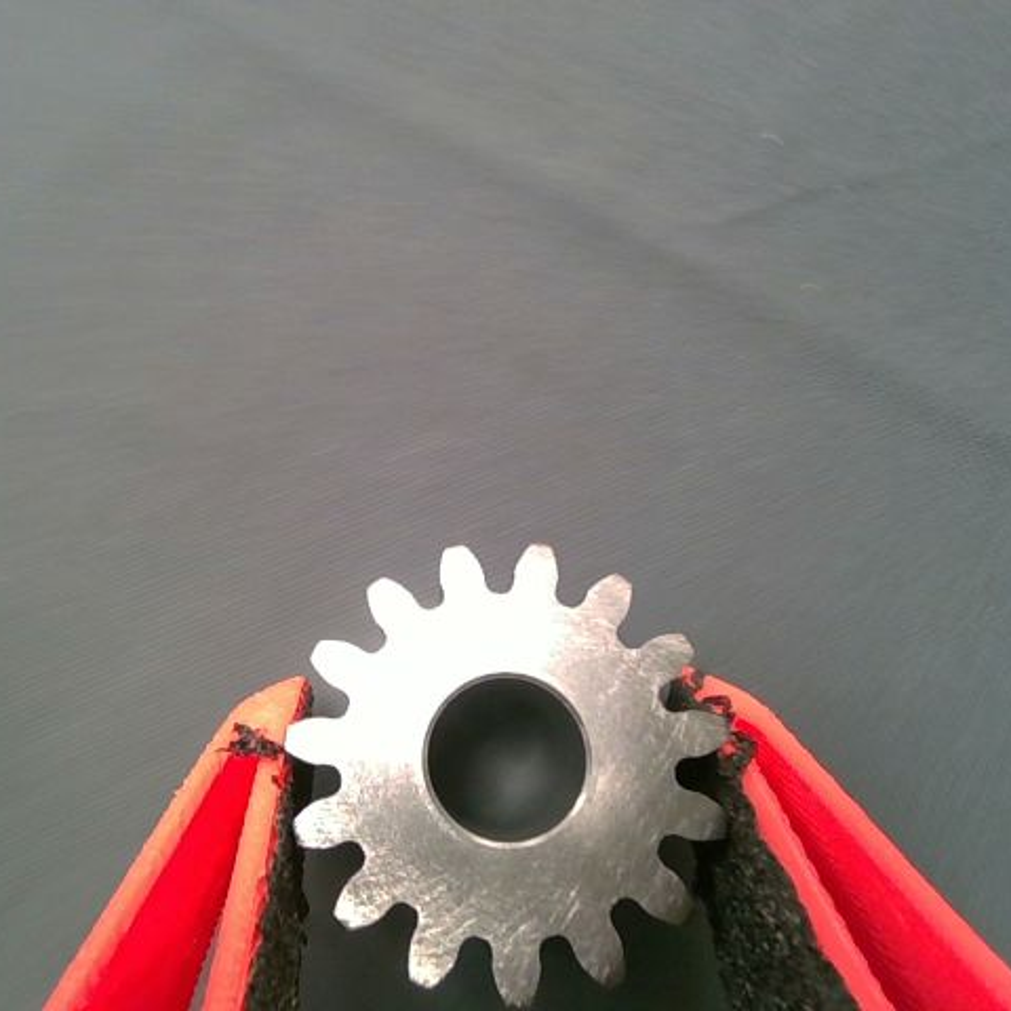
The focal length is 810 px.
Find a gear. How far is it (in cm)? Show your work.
Position in the image: (554, 883)
Edges: (351, 927), (630, 649)
Size in pixels = √((630 − 351)² + (927 − 649)²) = 394 px
Real size ≈ 3.5 cm
Depth = focal length × real size / size in pixels = 810 × 3.5 / 394 = 7.2 cm
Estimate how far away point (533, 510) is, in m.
0.118
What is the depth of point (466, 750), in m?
0.080
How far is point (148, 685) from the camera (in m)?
0.110
